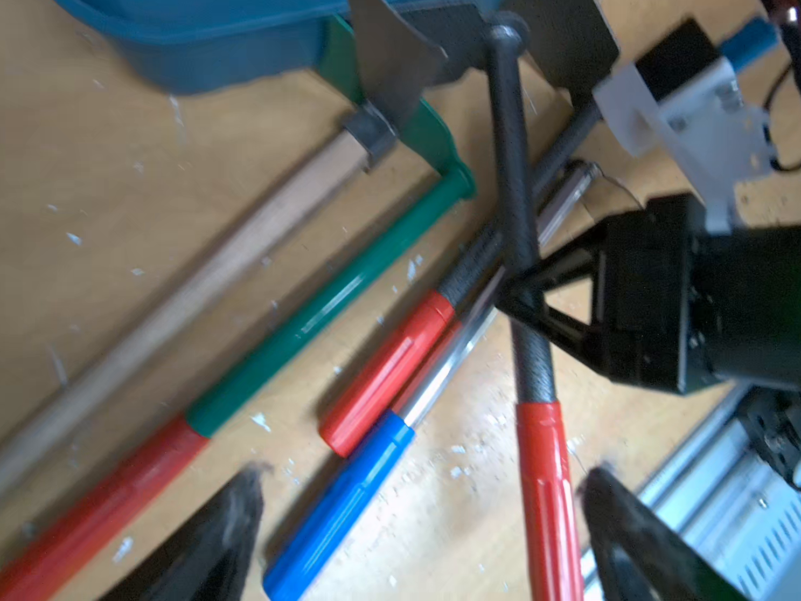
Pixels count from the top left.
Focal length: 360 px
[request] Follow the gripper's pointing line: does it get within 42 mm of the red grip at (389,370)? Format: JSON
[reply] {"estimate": false}
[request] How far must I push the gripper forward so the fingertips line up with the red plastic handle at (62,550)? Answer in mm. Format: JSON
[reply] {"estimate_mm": 43}
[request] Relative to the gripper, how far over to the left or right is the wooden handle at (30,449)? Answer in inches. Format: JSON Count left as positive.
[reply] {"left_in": 8.0}
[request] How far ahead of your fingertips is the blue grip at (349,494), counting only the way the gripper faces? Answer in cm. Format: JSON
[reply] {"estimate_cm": 7.6}
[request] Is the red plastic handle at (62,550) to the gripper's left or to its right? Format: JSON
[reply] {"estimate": "left"}
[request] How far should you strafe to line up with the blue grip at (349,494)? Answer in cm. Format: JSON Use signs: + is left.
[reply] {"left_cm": 3.6}
